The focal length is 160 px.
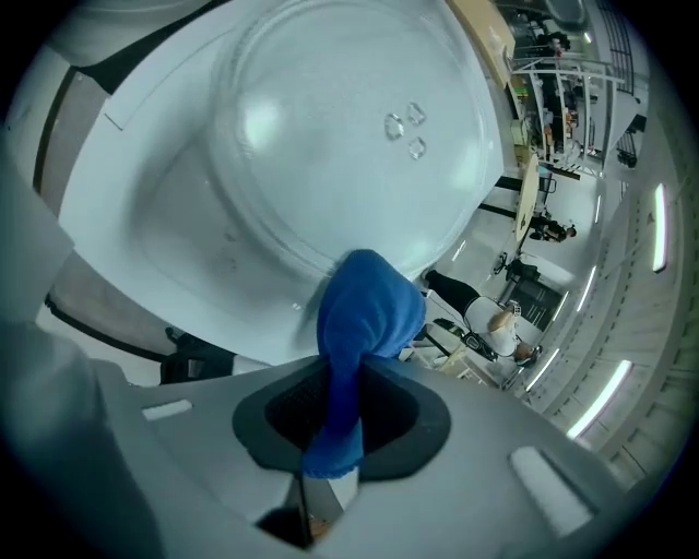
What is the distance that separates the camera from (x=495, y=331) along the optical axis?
1138 mm

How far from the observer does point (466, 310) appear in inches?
56.65

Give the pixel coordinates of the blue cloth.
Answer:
[369,308]

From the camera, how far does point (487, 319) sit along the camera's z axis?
1.234 m

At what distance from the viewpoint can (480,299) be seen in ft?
4.566

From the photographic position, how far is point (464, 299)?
1.498m

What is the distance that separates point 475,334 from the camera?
135.6 centimetres

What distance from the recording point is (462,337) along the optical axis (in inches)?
57.41
